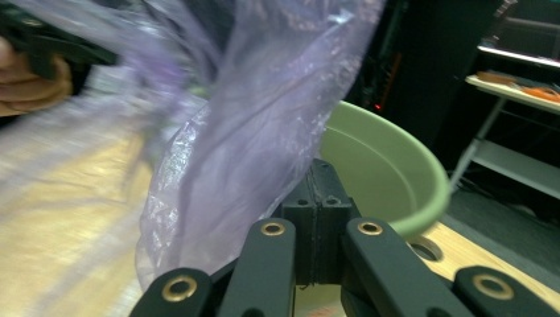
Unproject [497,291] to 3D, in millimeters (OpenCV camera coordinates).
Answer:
(39, 23, 50)

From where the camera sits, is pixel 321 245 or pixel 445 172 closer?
pixel 321 245

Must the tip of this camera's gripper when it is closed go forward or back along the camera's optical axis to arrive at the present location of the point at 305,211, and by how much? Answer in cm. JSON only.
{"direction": "back", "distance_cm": 3.4}

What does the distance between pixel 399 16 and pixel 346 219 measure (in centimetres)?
211.9

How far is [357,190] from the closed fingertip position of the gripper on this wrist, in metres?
0.197

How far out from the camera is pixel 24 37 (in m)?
0.183

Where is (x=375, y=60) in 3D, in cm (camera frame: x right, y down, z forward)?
(65.1, -66.6, 193.5)

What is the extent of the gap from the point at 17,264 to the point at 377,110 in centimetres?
211.5

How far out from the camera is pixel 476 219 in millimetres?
1640

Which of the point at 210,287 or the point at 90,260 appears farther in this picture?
the point at 90,260

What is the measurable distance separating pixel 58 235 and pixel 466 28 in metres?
1.769

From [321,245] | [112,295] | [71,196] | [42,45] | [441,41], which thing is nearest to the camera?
[321,245]

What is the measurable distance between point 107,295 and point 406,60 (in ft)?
6.557

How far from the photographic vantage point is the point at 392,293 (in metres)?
0.049

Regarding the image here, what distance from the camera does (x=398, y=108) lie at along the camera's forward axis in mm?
1946

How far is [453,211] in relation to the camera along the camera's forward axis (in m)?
1.671

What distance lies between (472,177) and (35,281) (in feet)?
7.361

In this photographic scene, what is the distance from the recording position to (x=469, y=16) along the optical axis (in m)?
1.404

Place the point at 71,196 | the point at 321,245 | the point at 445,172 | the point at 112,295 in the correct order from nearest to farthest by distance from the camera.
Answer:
the point at 321,245 < the point at 112,295 < the point at 71,196 < the point at 445,172

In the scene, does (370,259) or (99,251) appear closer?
(370,259)

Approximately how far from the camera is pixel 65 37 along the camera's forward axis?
192 mm

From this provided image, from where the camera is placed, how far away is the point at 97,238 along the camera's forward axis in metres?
0.338

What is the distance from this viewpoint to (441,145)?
178.5 cm

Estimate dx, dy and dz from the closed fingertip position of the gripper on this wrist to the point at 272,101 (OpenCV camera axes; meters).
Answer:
(-0.012, -0.032, 0.014)

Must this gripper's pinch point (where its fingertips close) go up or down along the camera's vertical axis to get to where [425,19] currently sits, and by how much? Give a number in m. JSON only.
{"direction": "up", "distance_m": 0.819}

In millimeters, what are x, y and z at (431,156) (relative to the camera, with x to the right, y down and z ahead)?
(119, -2, 225)

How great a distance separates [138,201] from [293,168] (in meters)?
0.364
